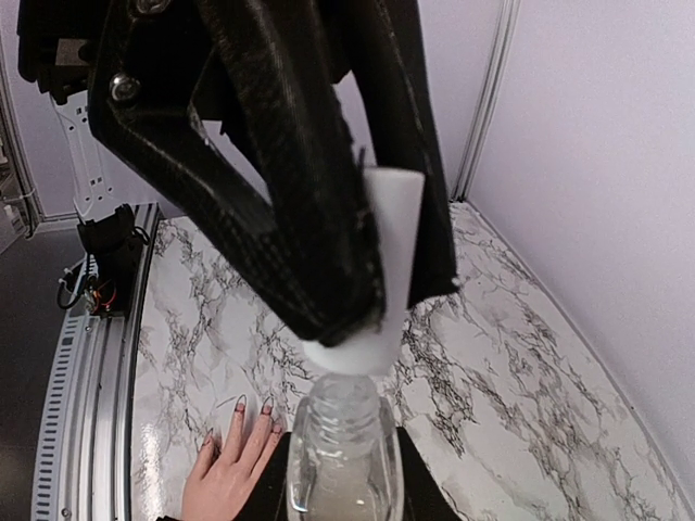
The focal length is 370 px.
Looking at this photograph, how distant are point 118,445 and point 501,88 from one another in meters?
0.953

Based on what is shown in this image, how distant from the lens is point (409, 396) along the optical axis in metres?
0.457

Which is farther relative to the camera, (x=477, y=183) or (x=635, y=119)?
(x=477, y=183)

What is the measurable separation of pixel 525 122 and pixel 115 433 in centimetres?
88.8

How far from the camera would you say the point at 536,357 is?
51.9 cm

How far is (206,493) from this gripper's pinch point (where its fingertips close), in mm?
305

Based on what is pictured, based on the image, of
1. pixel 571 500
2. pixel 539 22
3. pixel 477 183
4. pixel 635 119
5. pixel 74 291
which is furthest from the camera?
pixel 477 183

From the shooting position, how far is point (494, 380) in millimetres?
483

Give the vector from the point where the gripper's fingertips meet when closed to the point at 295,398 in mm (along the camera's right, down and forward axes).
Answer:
(-53, 122, 344)

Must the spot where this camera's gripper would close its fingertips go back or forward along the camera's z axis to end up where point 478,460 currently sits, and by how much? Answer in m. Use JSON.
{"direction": "forward", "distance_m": 0.294}

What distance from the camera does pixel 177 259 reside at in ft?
2.009

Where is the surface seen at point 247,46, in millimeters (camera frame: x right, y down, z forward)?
(-12, -28, 43)

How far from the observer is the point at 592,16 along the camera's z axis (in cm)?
46.1

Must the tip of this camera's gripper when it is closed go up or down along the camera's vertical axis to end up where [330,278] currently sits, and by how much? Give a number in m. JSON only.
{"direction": "up", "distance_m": 0.049}

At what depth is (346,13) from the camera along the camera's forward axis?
0.053 metres

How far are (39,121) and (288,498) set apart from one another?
0.806 meters

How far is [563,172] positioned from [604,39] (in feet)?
0.870

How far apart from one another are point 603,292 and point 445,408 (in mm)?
362

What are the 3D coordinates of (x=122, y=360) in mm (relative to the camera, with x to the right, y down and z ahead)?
(-294, 141, 440)

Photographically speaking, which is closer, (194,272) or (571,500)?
(571,500)

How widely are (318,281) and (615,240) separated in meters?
0.659

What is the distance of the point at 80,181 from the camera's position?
39.4cm

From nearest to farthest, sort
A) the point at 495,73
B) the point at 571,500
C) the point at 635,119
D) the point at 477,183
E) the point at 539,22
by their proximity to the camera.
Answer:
the point at 571,500 < the point at 635,119 < the point at 539,22 < the point at 495,73 < the point at 477,183

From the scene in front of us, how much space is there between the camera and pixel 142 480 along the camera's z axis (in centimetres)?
32.4

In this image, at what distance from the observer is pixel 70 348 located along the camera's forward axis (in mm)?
437

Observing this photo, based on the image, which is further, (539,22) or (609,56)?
(539,22)

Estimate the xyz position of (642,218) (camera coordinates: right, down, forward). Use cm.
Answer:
(47.8, -6.0, 45.1)
